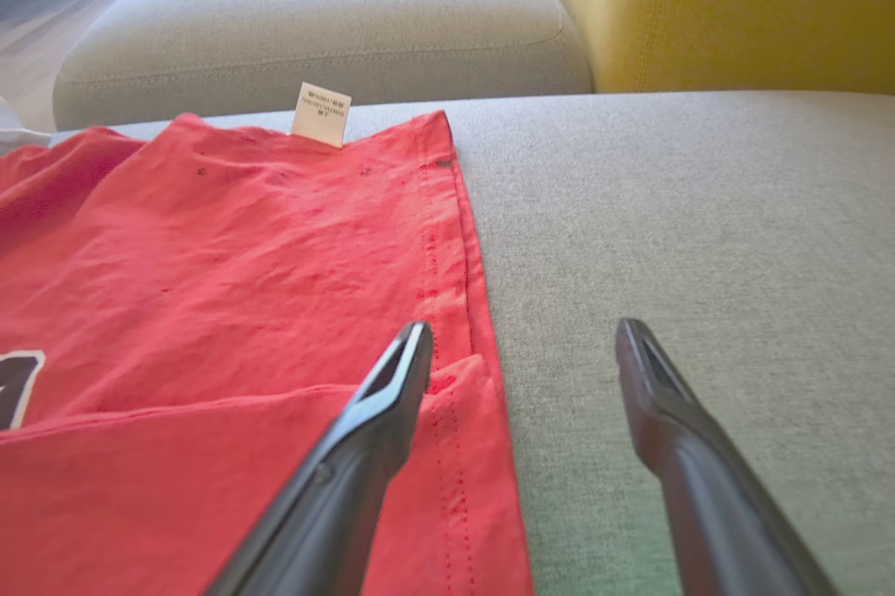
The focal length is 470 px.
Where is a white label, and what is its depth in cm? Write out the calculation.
Position in the image: (322, 106)
Opposite edges: (296, 107), (345, 122)
Size in the image = sqrt((345 - 296)**2 + (122 - 107)**2) = 51 px
Actual size ~ 2.6 cm
Depth = focal length * actual size / size in the image = 470 * 2.6 / 51 = 24.0 cm
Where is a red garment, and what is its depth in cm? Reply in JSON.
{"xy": [176, 280], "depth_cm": 17.3}
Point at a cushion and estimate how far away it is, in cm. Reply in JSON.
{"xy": [389, 8], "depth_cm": 48.0}
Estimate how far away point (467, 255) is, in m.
0.191
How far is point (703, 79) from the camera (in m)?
0.456
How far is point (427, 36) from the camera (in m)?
0.471
